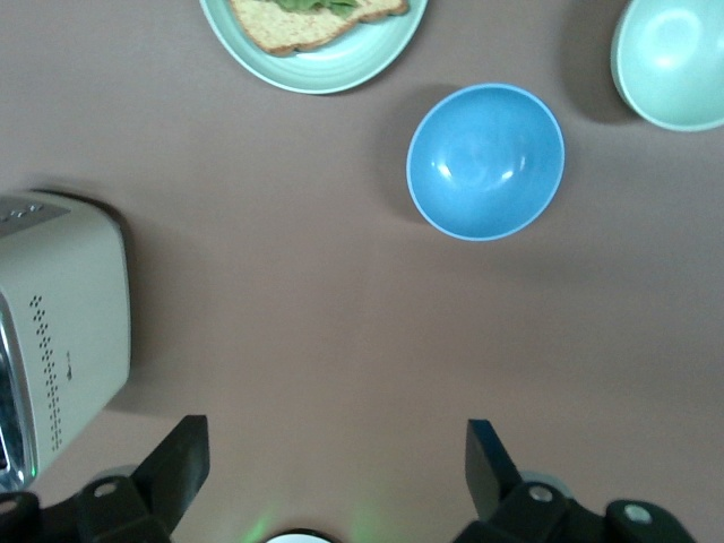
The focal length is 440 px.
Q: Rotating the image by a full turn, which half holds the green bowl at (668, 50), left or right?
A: right
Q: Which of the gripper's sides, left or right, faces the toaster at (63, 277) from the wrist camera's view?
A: left
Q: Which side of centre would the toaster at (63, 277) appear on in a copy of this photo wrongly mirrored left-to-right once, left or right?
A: right
